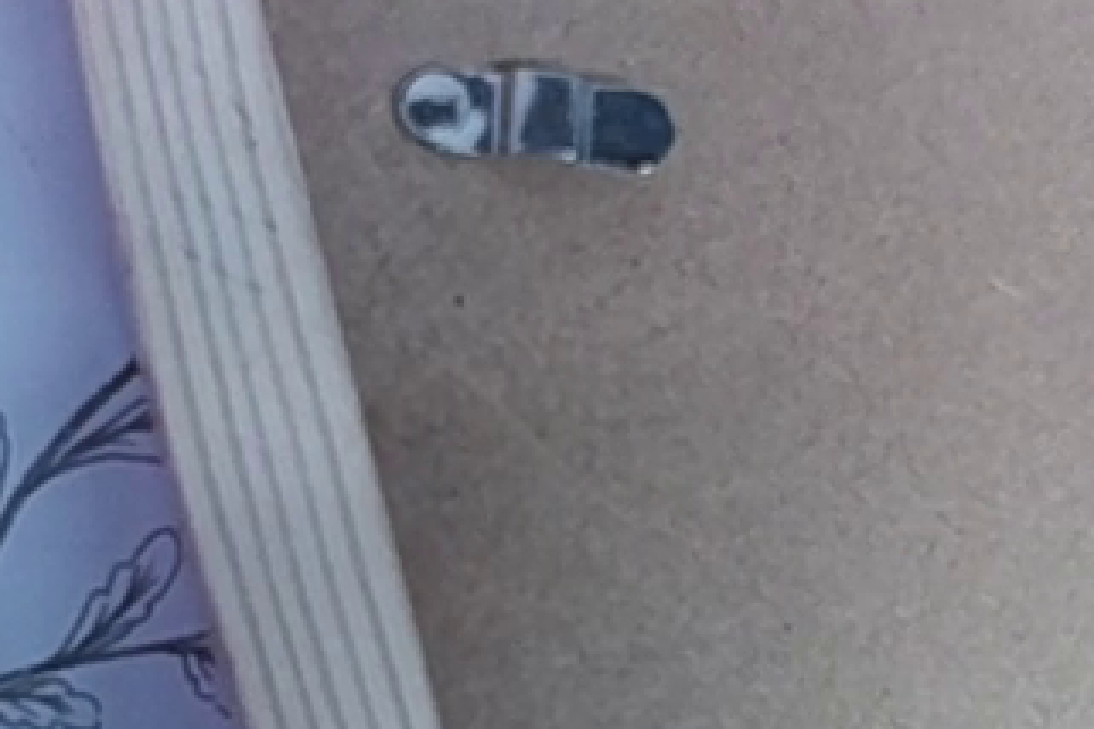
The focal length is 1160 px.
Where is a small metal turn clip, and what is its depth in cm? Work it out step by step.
Pixel: (512, 107)
Endpoints: (395, 101), (674, 129)
Apparent size = sqrt((674 - 395)^2 + (129 - 101)^2) = 280 px
Real size: about 2.5 cm
Distance = focal length * real size / apparent size = 1160 * 2.5 / 280 = 10.4 cm
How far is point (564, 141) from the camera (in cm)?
10.0
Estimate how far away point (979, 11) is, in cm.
11.4
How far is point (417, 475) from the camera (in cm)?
10.1
